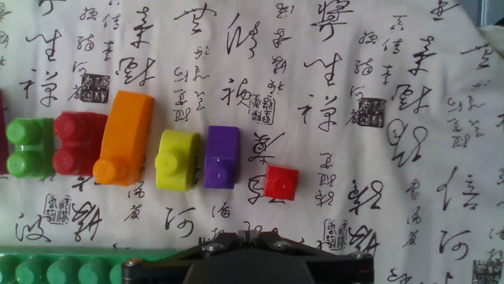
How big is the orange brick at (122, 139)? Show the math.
Real size ≈ 9.5 cm
Endpoints: (114, 184), (132, 92)
Size in pixels = √((132 − 114)² + (184 − 92)²) = 94 px
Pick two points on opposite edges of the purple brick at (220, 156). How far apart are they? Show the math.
Real size ≈ 3.1 cm
Endpoints: (206, 156), (237, 158)
Size in pixels = √((237 − 206)² + (158 − 156)²) = 31 px
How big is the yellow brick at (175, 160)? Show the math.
Real size ≈ 5.8 cm
Endpoints: (171, 188), (180, 132)
Size in pixels = √((180 − 171)² + (188 − 132)²) = 57 px
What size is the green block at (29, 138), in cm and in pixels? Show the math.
Real size ≈ 5.8 cm
Endpoints: (29, 118), (31, 175)
Size in pixels = √((31 − 29)² + (175 − 118)²) = 57 px
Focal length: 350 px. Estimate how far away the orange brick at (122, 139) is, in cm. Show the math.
Distance from the camera = focal length × real size ÷ size in pixels = 350 × 9.5 ÷ 94 = 35.4 cm
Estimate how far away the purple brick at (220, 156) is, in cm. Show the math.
Distance from the camera = focal length × real size ÷ size in pixels = 350 × 3.1 ÷ 31 = 35.0 cm
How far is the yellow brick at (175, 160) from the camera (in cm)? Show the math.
Distance from the camera = focal length × real size ÷ size in pixels = 350 × 5.8 ÷ 57 = 35.6 cm
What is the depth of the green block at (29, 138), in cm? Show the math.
Distance from the camera = focal length × real size ÷ size in pixels = 350 × 5.8 ÷ 57 = 35.6 cm
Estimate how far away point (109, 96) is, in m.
0.39
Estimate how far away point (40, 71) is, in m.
0.39
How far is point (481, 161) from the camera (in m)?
0.38
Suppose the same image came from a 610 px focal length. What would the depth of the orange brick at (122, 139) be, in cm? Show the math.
Distance from the camera = focal length × real size ÷ size in pixels = 610 × 9.5 ÷ 94 = 61.6 cm
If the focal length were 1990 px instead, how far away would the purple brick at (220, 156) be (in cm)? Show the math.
Distance from the camera = focal length × real size ÷ size in pixels = 1990 × 3.1 ÷ 31 = 199.0 cm
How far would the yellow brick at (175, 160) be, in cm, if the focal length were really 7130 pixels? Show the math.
Distance from the camera = focal length × real size ÷ size in pixels = 7130 × 5.8 ÷ 57 = 725.5 cm
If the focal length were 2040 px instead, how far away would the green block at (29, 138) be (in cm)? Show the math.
Distance from the camera = focal length × real size ÷ size in pixels = 2040 × 5.8 ÷ 57 = 207.6 cm
